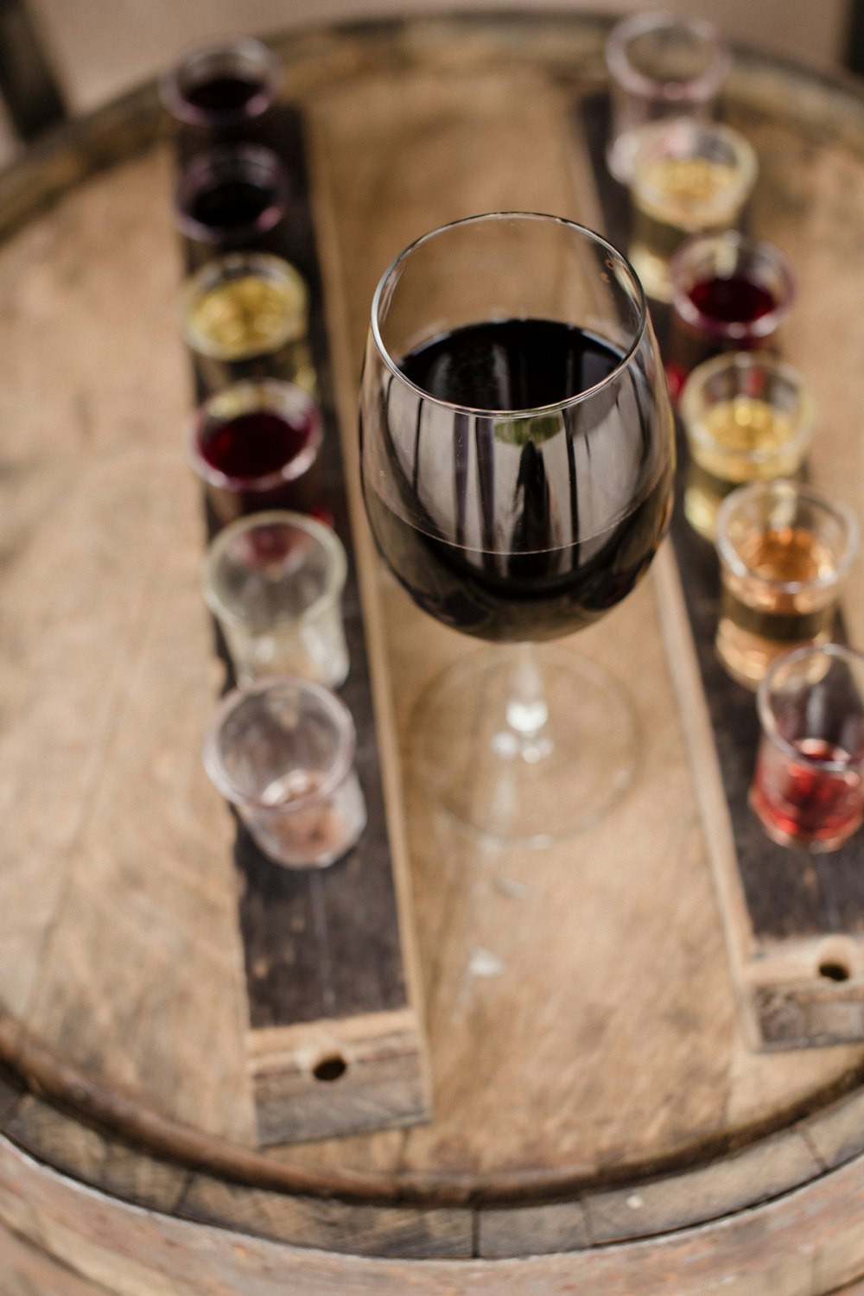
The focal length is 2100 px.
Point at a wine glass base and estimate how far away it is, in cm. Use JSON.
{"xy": [526, 756], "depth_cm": 69.2}
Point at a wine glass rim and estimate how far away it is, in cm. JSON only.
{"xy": [529, 409], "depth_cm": 57.1}
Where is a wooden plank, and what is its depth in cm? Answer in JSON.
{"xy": [345, 906], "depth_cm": 63.8}
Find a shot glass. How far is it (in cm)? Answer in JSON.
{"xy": [289, 769], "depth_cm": 68.8}
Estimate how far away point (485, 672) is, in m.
0.712
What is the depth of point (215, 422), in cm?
72.2
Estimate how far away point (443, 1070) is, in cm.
62.4
